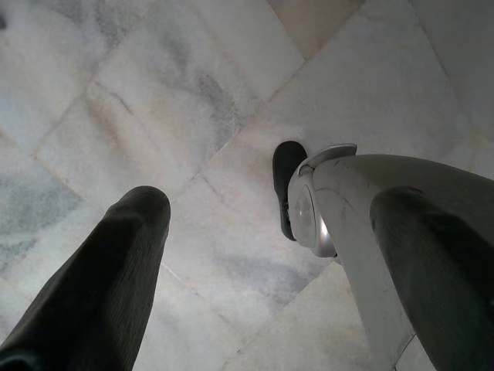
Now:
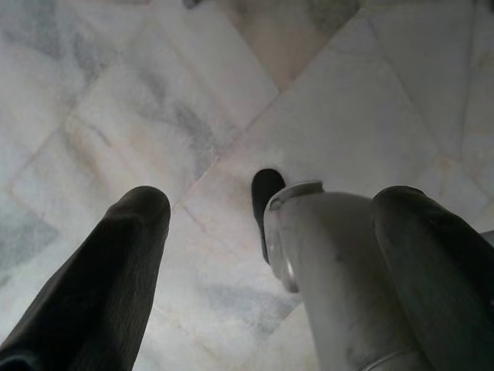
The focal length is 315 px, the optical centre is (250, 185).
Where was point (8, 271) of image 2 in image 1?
[35, 234]
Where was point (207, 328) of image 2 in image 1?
[223, 297]
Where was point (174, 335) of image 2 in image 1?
[191, 301]
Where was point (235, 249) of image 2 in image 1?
[253, 221]
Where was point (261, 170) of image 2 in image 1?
[282, 142]
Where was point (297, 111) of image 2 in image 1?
[322, 82]
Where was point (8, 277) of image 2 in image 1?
[35, 239]
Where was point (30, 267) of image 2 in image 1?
[55, 230]
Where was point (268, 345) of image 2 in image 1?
[283, 315]
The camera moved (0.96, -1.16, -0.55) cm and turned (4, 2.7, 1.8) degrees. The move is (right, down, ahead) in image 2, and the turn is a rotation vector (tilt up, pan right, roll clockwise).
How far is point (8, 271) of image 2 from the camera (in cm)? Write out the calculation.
Match in image 1: (35, 234)
Lens distortion: small
Corrected for the turn = (35, 234) rotated by (-4, -2.7, -1.8) degrees = (11, 266)
Shift in y = 266 - 271 = -5 px, too small to triangulate
Estimated depth ≈ 59.2 cm
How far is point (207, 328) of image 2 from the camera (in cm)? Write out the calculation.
Match in image 1: (223, 297)
Lens distortion: small
Corrected for the turn = (223, 297) rotated by (-4, -2.7, -1.8) degrees = (211, 324)
Shift in x = 211 - 207 = 4 px, too small to triangulate
Estimated depth ≈ 60.9 cm
